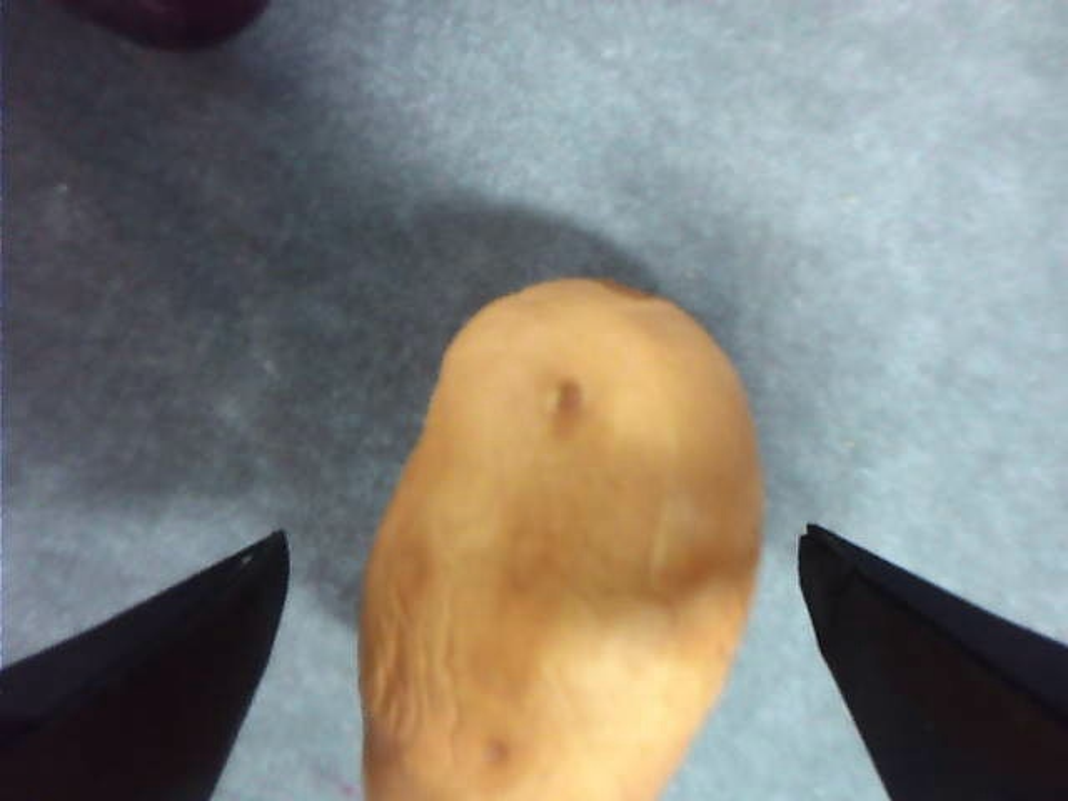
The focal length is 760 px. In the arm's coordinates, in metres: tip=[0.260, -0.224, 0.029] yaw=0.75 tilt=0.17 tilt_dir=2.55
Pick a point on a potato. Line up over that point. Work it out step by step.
Potato: at (568, 534)
Where the gripper would land: (546, 554)
Gap right in the picture ≈ 0.005 m
Gap up in the picture ≈ 0.016 m
Picture right, in the arm's axes = (cos(yaw), sin(yaw)) = (cos(0.75), sin(0.75)) = (0.732, 0.682)
Picture up, in the arm's axes = (-sin(yaw), cos(yaw)) = (-0.682, 0.732)
Move = gap right × picture right + gap up × picture up = 0.005 × (0.732, 0.682) + 0.016 × (-0.682, 0.732) = (-0.007, 0.015) m
Goal = tip + move = (0.260, -0.224) + (-0.007, 0.015) = (0.253, -0.209) m
Distance to move = √((-0.007)² + 0.015²) = 0.017 m
Lined up to begin with (within 0.02 m)? 0.017 < 0.02, so yes
